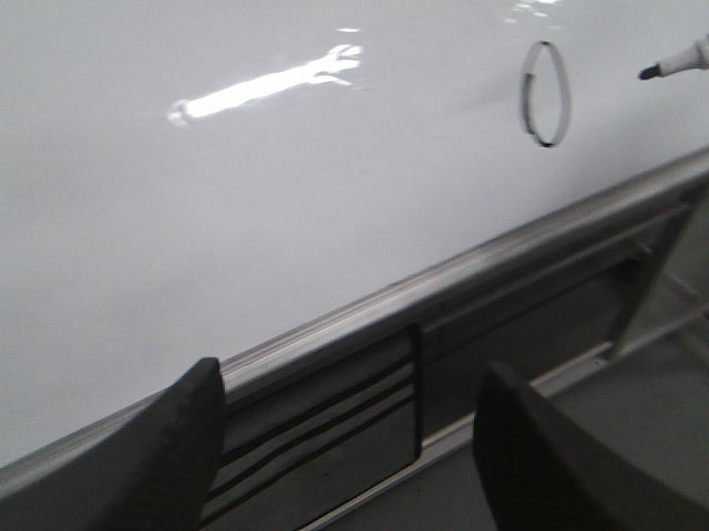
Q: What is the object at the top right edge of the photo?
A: a marker with a dark tip
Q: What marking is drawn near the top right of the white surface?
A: a dark hand-drawn oval
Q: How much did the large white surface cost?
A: The photo can't show what the white surface cost.
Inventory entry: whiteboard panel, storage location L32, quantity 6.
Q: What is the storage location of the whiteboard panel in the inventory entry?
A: L32
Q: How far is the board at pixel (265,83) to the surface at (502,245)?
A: 7.2 in.
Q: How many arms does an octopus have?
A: An octopus has eight arms.
